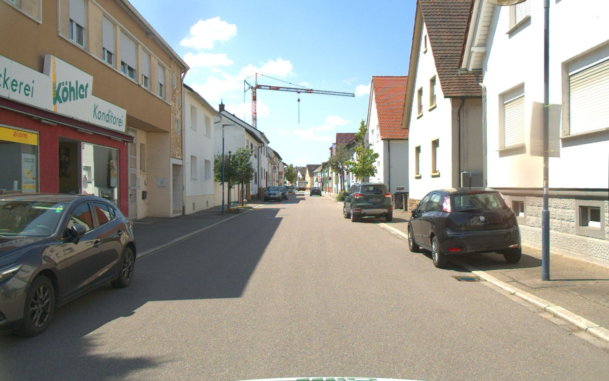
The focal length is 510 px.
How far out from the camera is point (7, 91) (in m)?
10.5

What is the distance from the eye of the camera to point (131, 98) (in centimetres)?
1904

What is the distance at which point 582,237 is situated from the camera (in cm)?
1008

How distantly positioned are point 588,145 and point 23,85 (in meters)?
11.7

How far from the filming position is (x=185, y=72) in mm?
27317

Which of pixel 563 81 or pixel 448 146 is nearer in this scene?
pixel 563 81

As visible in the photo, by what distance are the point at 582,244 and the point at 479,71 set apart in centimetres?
740

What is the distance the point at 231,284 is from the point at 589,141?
7067 mm

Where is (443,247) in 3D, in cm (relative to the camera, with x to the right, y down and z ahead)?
(263, 112, 1005)

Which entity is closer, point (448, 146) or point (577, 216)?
point (577, 216)

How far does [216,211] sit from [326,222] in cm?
1112

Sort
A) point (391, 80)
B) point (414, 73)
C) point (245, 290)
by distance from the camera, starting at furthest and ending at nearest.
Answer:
point (391, 80), point (414, 73), point (245, 290)

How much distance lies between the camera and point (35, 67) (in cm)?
1214

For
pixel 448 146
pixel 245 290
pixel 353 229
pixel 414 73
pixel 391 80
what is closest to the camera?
pixel 245 290

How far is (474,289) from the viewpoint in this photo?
25.9ft

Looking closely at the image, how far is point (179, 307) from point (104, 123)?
35.5 feet

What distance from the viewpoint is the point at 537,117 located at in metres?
8.33

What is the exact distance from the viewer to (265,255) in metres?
11.5

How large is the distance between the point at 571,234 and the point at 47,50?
12.8m

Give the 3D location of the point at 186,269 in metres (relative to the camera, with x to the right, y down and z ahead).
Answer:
(-2.38, 1.51, 9.93)

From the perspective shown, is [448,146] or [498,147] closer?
[498,147]

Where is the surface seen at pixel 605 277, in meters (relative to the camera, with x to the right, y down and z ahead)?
(4.73, 1.38, 8.20)

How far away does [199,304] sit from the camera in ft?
22.5
